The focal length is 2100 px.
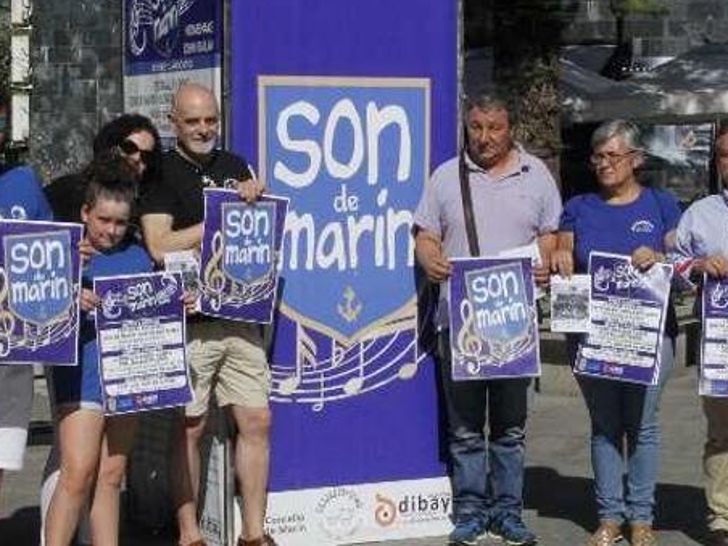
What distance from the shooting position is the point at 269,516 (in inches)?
332

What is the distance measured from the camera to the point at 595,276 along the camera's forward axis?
328 inches

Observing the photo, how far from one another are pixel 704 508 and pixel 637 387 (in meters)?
1.34

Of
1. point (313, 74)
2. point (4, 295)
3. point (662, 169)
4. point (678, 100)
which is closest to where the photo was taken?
point (4, 295)

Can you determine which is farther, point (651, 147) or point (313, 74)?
point (651, 147)

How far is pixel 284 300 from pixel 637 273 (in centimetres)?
141

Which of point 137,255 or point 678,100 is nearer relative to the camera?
point 137,255

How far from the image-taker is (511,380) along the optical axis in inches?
334

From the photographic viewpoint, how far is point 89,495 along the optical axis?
7.77 m

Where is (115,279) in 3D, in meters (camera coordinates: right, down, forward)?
(-0.88, 0.02, 7.44)

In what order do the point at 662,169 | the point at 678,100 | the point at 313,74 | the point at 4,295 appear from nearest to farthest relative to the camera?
the point at 4,295 → the point at 313,74 → the point at 678,100 → the point at 662,169

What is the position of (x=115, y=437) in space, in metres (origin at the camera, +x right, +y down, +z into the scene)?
(-0.90, 0.59, 7.60)

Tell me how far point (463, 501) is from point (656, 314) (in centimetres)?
116

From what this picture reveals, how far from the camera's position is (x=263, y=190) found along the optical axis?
315 inches

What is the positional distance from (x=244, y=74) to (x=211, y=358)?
3.71ft

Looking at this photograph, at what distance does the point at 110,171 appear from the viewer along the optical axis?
24.3 ft

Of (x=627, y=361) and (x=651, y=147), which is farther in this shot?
(x=651, y=147)

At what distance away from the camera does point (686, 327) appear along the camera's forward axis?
15.4m

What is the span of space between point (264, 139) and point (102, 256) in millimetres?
1090

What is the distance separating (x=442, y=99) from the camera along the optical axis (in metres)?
8.78

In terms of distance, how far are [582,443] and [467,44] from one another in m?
11.0

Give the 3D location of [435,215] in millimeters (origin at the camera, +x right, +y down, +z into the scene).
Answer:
(289, -234, 8470)

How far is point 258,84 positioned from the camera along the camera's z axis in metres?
8.28
